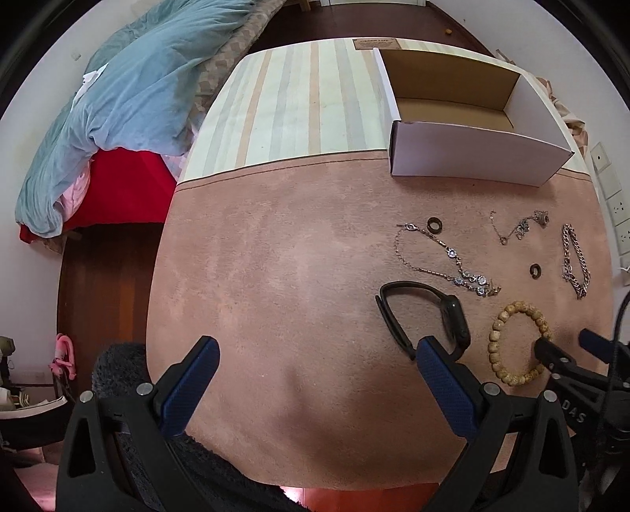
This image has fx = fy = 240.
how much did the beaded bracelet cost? can't tell the price of the beaded bracelet from a photo.
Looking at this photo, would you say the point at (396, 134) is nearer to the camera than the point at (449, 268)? Yes.
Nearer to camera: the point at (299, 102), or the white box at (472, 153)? The closer one is the white box.
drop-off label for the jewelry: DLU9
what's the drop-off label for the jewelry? it's DLU9
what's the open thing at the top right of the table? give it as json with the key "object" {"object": "box"}
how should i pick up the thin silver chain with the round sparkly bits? grip it gently and lift it slowly so it doesn't tangle or snap.
